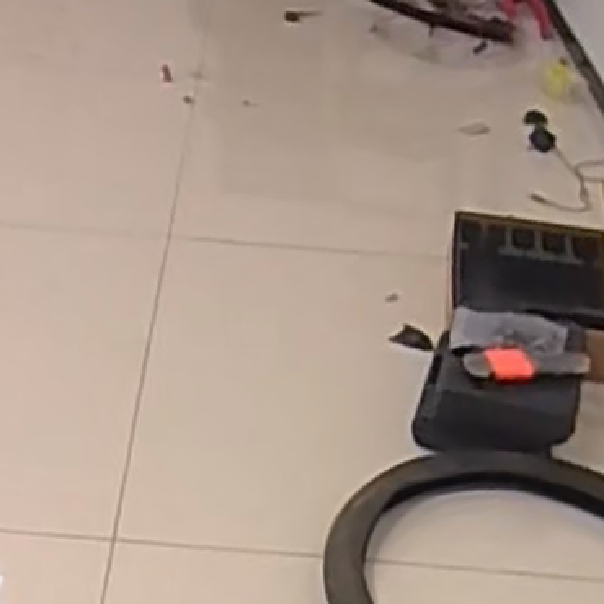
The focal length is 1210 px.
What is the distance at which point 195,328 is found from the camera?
213.3cm

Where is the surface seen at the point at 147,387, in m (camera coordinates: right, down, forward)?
(-0.275, 0.152, 2.132)

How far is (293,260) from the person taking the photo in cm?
209.1

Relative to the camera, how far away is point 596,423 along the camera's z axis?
1.712m

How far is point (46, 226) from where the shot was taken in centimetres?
215.9

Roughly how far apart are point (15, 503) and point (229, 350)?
0.503m

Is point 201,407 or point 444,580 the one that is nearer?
point 444,580

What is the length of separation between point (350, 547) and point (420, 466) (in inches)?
8.40

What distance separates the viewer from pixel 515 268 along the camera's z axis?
6.380 ft

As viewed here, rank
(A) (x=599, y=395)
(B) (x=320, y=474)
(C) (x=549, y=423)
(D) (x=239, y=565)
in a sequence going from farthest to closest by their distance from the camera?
(B) (x=320, y=474) → (A) (x=599, y=395) → (C) (x=549, y=423) → (D) (x=239, y=565)

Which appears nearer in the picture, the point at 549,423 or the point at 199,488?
the point at 549,423

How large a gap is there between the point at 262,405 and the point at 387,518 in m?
0.643

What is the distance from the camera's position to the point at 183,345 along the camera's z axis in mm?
2135

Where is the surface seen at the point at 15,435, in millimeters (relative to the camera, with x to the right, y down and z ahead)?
(-535, 248, 2212)

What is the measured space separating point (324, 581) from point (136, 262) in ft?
3.097

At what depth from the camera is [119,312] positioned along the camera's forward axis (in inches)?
84.90

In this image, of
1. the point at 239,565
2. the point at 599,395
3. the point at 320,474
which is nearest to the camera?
the point at 239,565

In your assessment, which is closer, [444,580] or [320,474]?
[444,580]

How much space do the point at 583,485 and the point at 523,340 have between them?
0.213 meters

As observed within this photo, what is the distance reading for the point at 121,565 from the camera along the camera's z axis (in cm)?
142.4

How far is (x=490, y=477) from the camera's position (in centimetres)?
154.7

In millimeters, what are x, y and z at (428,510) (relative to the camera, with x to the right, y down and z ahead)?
(158, 260, 1507)

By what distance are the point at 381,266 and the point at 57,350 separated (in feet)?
2.030
